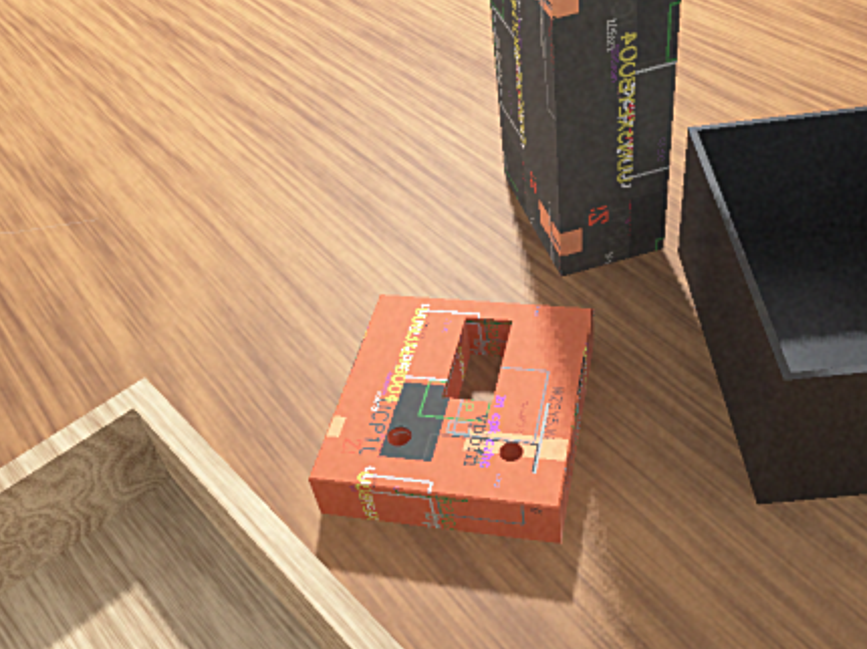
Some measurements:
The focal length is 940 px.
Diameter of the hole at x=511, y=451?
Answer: approximately 0.6 centimeters
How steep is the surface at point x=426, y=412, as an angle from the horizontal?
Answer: approximately 0°
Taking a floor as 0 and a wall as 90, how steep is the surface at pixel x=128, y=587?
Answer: approximately 0°
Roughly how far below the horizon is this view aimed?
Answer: approximately 44°
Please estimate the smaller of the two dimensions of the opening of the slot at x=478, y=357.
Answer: approximately 1.4 centimeters
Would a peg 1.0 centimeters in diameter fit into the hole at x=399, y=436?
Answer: no
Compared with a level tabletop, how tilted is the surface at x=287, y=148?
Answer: approximately 0°
